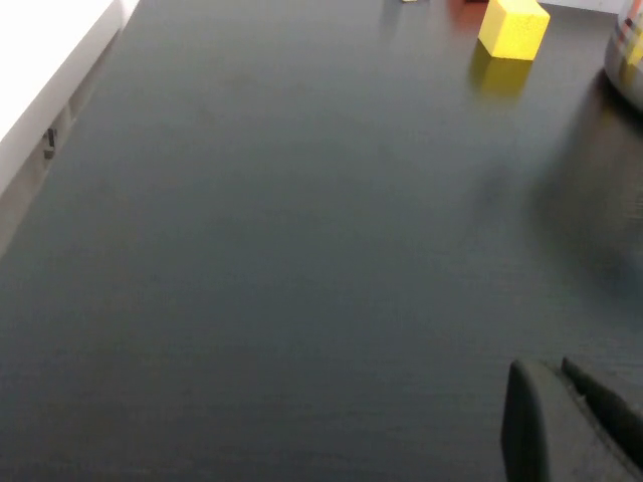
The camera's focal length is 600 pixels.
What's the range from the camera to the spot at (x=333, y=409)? around 20.9 centimeters
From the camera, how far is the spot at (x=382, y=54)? around 46.0 centimeters
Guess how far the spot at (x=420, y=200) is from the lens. around 31.5 centimeters
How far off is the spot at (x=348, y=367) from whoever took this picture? around 22.4 centimeters
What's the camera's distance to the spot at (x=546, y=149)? around 37.8 centimeters
